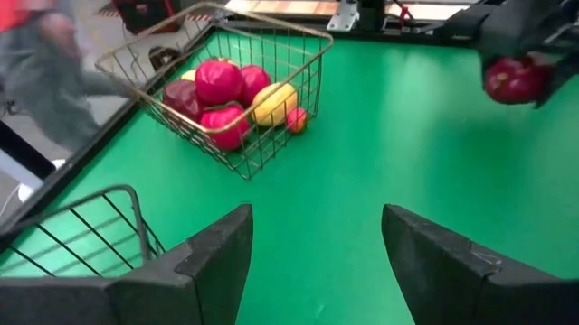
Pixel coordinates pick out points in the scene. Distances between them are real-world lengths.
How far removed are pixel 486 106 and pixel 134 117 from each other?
1.933 ft

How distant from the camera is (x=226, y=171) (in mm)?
422

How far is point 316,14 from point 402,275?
70.6 cm

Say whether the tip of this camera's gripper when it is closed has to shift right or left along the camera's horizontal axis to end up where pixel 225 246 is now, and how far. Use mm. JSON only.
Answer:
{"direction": "left", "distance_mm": 27}

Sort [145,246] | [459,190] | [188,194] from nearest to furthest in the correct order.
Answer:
[145,246] → [459,190] → [188,194]

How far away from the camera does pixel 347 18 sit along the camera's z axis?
24.80 inches

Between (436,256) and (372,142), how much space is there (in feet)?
1.209

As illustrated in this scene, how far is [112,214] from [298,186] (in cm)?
25.7

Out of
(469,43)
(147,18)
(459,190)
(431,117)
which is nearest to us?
(459,190)

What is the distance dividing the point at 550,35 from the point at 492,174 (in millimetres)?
162

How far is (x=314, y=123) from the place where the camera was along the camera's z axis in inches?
18.34

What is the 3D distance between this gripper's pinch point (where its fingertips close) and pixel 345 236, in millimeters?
243

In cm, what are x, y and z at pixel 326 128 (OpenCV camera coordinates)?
(5.3, -5.7, 45.5)

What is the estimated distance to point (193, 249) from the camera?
70 mm

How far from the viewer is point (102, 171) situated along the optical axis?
450mm

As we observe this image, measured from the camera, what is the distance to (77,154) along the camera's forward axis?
461 millimetres

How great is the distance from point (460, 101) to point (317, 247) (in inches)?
13.03

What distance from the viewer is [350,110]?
47.5 centimetres

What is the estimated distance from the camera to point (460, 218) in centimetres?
33.7

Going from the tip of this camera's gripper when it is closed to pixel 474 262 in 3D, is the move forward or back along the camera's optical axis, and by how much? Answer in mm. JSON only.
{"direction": "back", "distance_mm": 47}

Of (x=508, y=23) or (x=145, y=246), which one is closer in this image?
(x=145, y=246)

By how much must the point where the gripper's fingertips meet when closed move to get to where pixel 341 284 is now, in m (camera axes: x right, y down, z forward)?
(0.041, 0.106, 0.196)

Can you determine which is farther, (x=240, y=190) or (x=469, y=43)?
(x=469, y=43)

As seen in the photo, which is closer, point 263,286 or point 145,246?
point 145,246

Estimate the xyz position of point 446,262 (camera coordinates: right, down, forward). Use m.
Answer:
(0.036, 0.023, 0.068)

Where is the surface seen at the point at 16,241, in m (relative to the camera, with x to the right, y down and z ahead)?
(-0.367, 0.102, 0.387)

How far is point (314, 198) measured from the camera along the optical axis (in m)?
0.377
